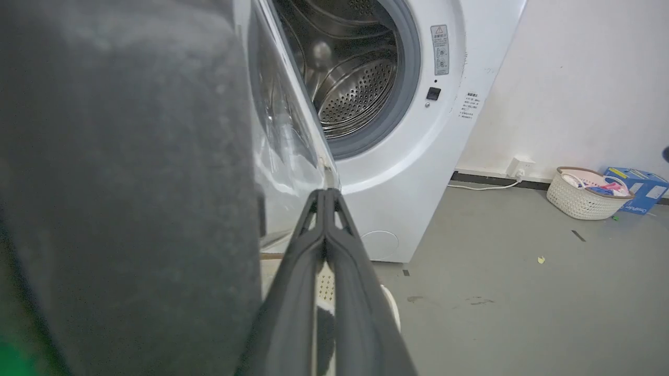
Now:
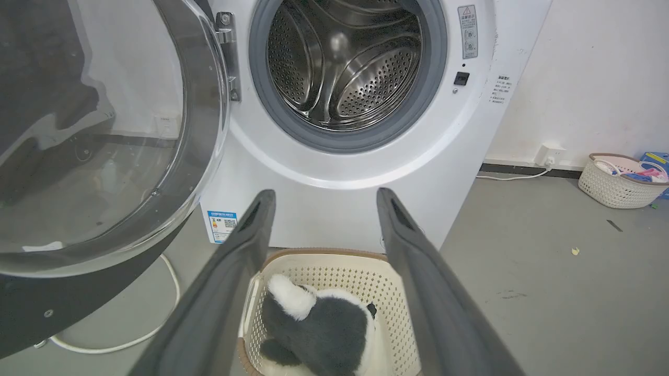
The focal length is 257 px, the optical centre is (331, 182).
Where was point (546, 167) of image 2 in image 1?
[517, 178]
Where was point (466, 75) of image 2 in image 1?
[438, 90]
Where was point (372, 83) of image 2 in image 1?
[353, 92]
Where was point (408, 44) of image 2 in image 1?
[389, 56]
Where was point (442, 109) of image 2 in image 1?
[415, 121]
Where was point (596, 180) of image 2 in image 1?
[563, 192]
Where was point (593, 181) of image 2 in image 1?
[560, 193]
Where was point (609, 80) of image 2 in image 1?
[576, 98]
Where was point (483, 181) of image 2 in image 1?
[457, 190]
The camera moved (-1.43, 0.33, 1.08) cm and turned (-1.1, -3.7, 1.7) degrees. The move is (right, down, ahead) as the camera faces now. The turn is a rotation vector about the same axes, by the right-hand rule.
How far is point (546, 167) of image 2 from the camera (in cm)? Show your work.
In image 1: (517, 178)
Lens distortion: too large to triangulate
Depth ≈ 110.0 cm
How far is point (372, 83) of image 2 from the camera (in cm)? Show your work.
In image 1: (353, 92)
Lens distortion: small
Corrected for the turn = (353, 92) rotated by (1.1, 3.7, -1.7) degrees = (367, 85)
Disparity in x = 367 - 372 = -5 px, too small to triangulate
Depth ≈ 80.0 cm
